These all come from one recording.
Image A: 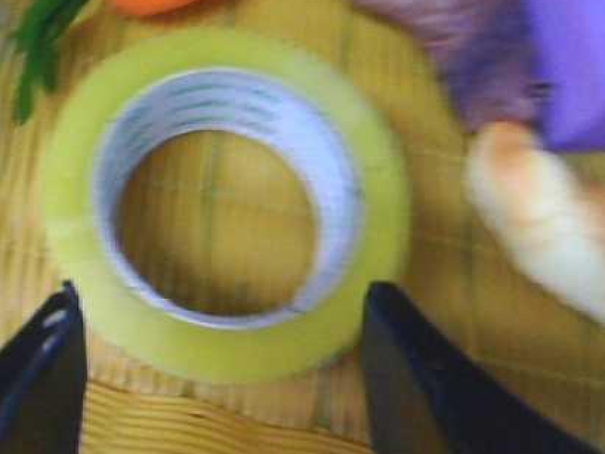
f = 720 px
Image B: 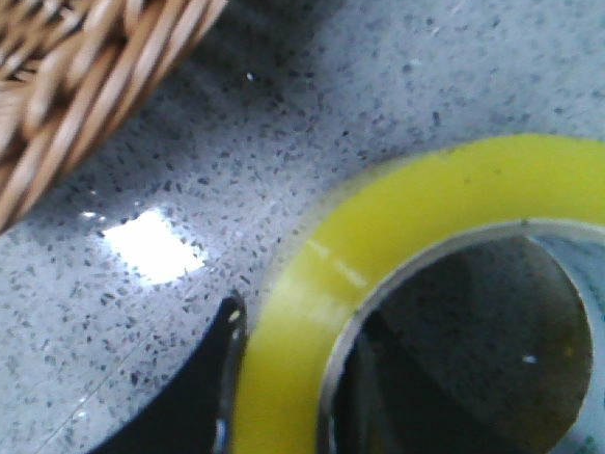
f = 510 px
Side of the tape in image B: right.
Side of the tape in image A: left.
